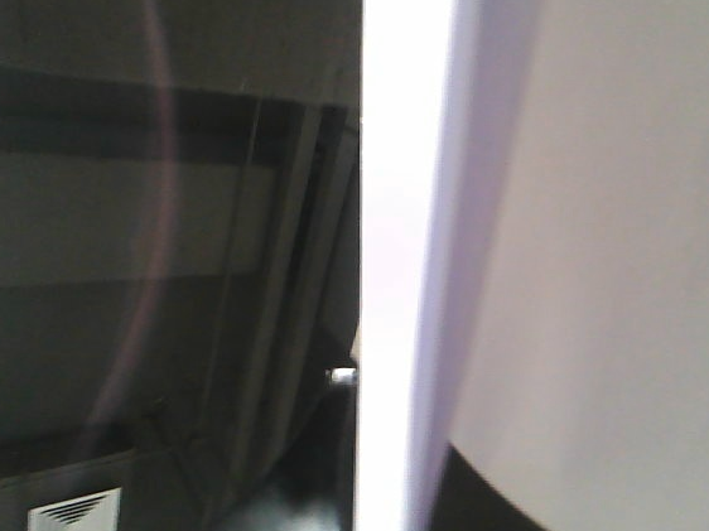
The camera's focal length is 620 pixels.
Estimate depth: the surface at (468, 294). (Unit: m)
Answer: 0.328
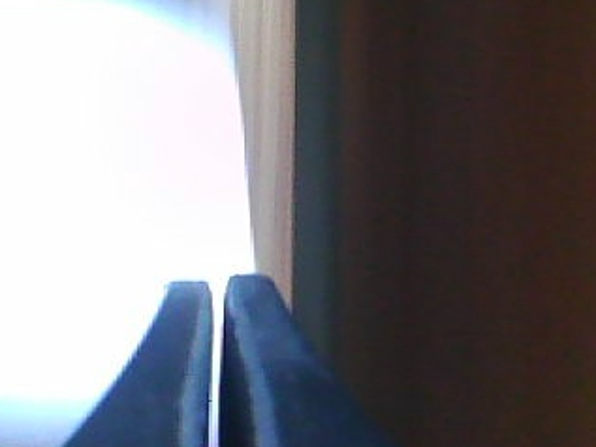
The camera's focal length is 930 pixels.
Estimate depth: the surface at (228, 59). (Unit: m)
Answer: 0.301
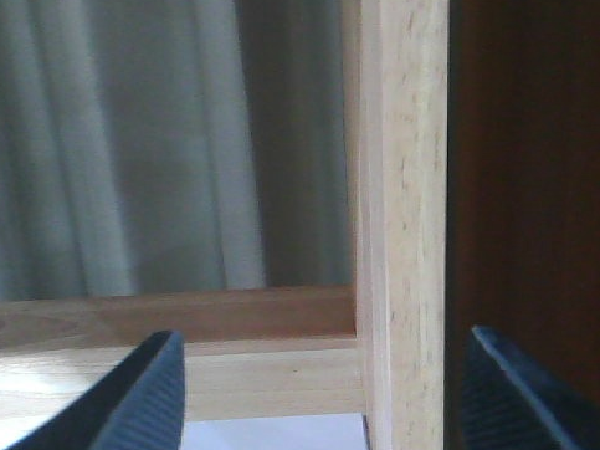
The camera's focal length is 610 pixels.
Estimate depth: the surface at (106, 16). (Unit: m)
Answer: 0.545
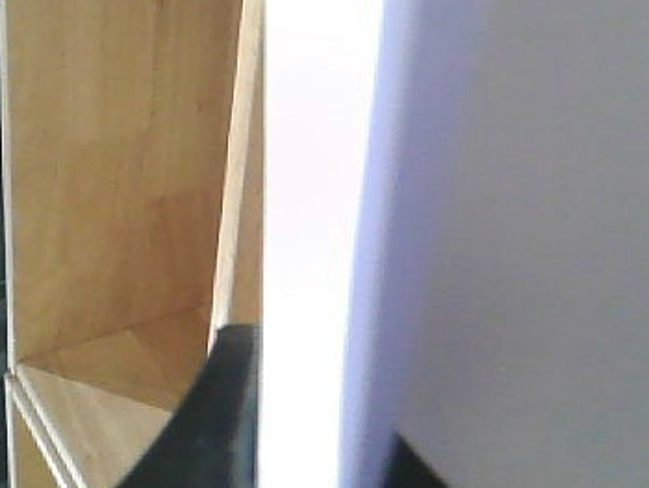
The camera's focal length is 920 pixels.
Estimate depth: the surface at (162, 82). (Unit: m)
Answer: 0.666
